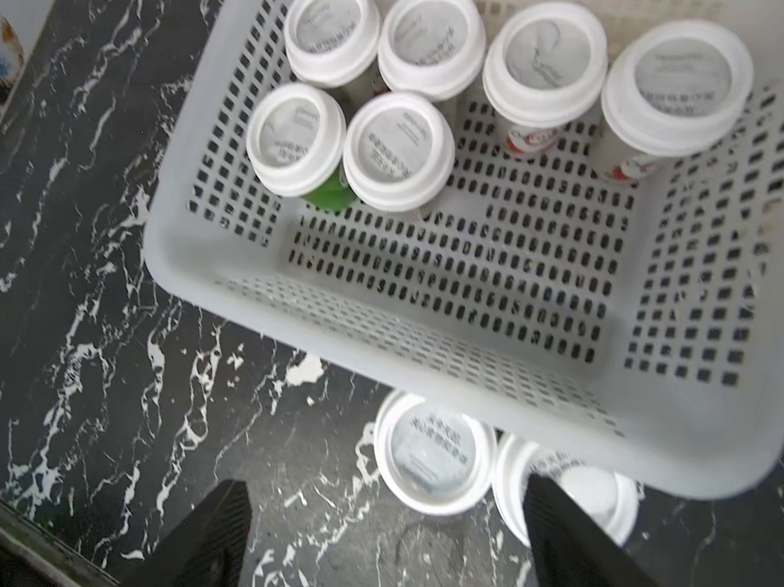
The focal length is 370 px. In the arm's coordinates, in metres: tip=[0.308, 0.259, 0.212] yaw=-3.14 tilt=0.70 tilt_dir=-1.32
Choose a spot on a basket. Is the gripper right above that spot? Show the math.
Basket: at (674, 438)
Where the gripper would land: (431, 426)
Gap right in the picture ≈ 0.118 m
Gap up in the picture ≈ 0.002 m
Picture right, in the arm's axes = (cos(yaw), sin(yaw)) = (cos(-3.14), sin(-3.14)) = (-1.000, -0.002)
Picture up, in the arm's axes = (-sin(yaw), cos(yaw)) = (0.002, -1.000)
Move = gap right × picture right + gap up × picture up = 0.118 × (-1.000, -0.002) + 0.002 × (0.002, -1.000) = (-0.118, -0.002) m
Target = tip + move = (0.308, 0.259) + (-0.118, -0.002) = (0.190, 0.257) m
Distance to move = √((-0.118)² + (-0.002)²) = 0.118 m
Lined up (within 0.02 m)? 0.118 ≥ 0.02, so no
